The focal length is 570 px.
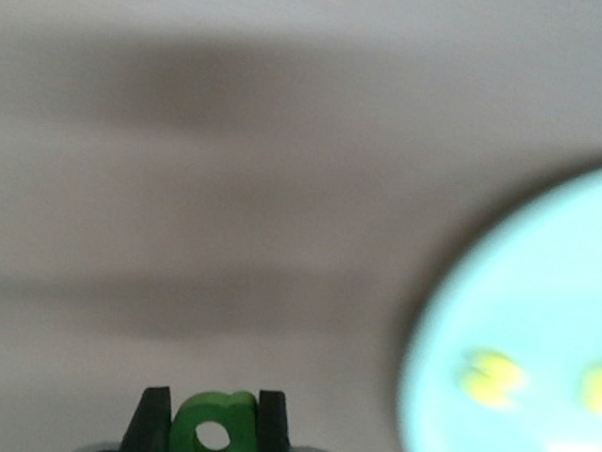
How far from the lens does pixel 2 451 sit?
0.261m

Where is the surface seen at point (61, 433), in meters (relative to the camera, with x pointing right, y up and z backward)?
(-0.114, -0.099, -0.260)

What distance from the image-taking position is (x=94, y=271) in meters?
0.232

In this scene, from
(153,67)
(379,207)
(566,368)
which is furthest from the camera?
(566,368)

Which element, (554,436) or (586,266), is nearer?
(586,266)

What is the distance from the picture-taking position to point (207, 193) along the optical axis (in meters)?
0.225

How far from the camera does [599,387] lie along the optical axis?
26.6cm

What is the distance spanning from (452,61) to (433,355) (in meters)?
0.118

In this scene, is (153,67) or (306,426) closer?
(153,67)

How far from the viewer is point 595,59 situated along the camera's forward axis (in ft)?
0.721

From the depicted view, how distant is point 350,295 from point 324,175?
0.055 meters

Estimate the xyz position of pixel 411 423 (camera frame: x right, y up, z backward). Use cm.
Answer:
(4.6, -8.3, -24.3)

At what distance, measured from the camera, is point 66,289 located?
23.4cm

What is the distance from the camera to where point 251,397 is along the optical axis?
15.1cm

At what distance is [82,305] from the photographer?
23.7cm

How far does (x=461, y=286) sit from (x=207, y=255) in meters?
0.105

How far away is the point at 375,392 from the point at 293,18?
168mm

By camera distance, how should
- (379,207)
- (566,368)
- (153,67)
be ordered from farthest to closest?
(566,368) > (379,207) > (153,67)

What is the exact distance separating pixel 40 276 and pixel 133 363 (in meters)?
0.057

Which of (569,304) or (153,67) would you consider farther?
(569,304)

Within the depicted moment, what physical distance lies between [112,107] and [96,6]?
0.036 m

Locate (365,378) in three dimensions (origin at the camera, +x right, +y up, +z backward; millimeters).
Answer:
(29, -70, -262)

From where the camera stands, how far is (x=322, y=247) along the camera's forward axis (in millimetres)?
237
